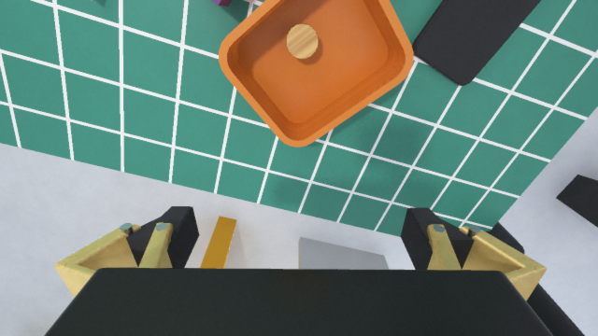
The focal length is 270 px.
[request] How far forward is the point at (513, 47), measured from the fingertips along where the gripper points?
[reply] 18.6 cm
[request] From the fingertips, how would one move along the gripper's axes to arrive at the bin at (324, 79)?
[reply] 2.5 cm right, 3.3 cm up, 18.0 cm forward
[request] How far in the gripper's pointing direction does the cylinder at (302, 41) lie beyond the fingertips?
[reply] 15.7 cm
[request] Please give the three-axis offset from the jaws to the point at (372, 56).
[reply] 7.0 cm right, 5.5 cm up, 18.1 cm forward
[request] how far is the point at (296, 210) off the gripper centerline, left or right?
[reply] 0.5 cm left
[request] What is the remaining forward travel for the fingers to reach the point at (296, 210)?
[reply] 18.4 cm
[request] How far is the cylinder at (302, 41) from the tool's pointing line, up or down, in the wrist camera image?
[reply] 7.0 cm up
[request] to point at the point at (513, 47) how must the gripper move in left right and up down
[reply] 20.9 cm right, 6.3 cm up
